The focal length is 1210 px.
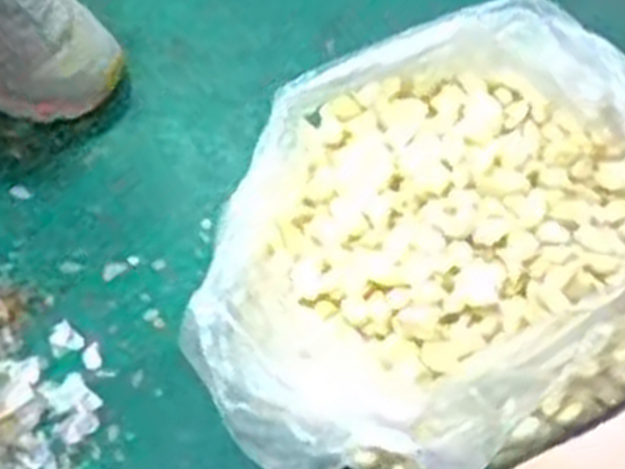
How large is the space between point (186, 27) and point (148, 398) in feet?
0.933

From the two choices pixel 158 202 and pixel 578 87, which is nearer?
pixel 578 87

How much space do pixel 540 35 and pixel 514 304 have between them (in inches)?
5.98

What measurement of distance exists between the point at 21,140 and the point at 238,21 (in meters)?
0.172

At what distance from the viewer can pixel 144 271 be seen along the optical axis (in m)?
0.743

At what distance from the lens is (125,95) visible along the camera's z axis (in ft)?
2.723

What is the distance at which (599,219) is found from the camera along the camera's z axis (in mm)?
681

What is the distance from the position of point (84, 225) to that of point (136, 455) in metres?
0.156

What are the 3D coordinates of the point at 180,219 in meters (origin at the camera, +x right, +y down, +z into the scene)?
(-0.083, -0.009, 0.761)

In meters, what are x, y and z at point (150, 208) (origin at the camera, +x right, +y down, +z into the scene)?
(-0.102, -0.016, 0.770)

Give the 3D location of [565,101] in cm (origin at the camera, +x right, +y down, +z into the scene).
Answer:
(14.5, -7.6, 68.6)

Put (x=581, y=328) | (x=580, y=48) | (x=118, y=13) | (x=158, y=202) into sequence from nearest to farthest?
(x=581, y=328) → (x=580, y=48) → (x=158, y=202) → (x=118, y=13)

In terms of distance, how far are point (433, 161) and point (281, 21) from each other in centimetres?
20.9

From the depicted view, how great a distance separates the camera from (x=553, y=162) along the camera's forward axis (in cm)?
68.7

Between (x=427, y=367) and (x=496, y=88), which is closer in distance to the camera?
(x=427, y=367)

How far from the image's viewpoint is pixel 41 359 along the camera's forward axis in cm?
71.8

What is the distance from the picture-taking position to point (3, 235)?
0.765 meters

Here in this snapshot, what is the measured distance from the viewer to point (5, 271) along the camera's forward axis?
752 millimetres

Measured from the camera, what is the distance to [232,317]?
615 millimetres

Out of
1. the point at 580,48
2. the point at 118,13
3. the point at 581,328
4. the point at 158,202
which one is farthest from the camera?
the point at 118,13

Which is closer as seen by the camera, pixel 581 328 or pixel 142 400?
pixel 581 328

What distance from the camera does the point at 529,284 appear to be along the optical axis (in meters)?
0.660

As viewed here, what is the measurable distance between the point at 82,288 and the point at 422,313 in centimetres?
21.9
